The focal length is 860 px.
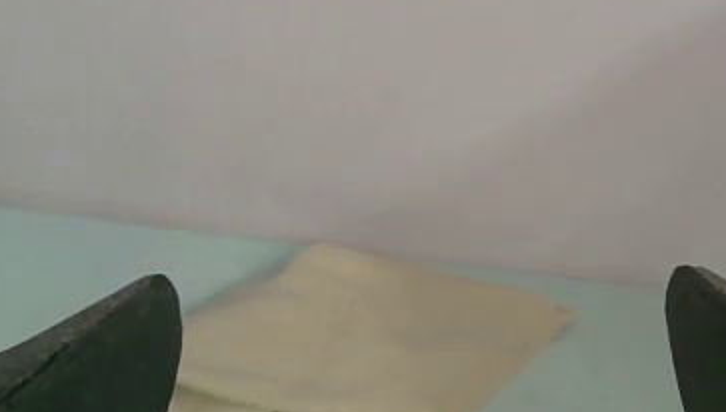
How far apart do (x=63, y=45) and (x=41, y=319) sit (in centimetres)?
22.6

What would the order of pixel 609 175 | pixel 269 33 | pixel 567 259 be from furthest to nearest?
pixel 567 259 > pixel 609 175 > pixel 269 33

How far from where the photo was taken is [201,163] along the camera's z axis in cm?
80.4

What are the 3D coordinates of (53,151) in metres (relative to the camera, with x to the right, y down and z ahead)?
(-0.275, -0.050, 0.787)

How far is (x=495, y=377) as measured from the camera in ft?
2.527

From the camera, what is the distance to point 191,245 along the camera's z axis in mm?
829

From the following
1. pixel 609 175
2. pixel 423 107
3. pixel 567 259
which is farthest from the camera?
pixel 567 259

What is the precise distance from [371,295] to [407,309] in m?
0.038

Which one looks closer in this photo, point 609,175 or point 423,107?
point 423,107

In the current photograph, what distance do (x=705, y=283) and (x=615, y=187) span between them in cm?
75.4

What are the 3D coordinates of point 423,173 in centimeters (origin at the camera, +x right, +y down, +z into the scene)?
(5.9, -3.2, 82.7)

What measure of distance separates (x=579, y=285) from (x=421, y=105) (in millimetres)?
279

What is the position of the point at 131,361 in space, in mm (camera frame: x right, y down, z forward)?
(-34, 23, 131)

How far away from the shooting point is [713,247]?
91.3 cm

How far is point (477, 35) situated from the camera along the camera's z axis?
0.745 meters

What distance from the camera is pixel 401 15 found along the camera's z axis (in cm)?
73.0

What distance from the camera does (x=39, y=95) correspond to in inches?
29.72

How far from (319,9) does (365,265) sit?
0.817 ft

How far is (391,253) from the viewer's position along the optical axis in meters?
0.882

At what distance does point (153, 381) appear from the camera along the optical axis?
0.466ft

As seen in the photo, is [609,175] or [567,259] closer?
[609,175]

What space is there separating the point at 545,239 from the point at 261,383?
360mm

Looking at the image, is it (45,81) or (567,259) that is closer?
(45,81)
